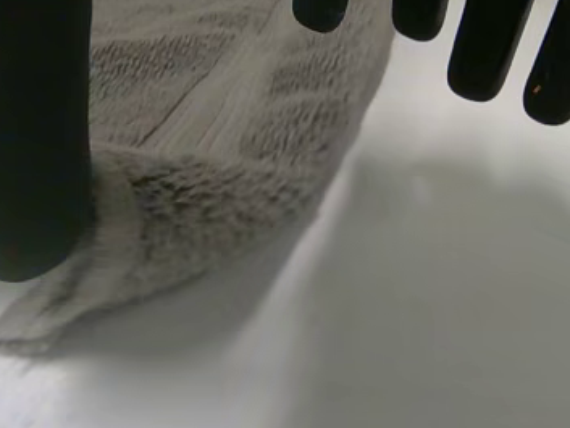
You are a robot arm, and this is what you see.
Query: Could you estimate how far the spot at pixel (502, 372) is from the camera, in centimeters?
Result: 18.2
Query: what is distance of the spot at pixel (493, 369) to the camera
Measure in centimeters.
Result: 18.3
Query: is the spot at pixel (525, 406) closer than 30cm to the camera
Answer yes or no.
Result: yes
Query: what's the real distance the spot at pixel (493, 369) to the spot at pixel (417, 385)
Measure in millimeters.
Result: 23
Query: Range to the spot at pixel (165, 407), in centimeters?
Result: 18.3
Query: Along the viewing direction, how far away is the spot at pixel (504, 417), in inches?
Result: 6.7
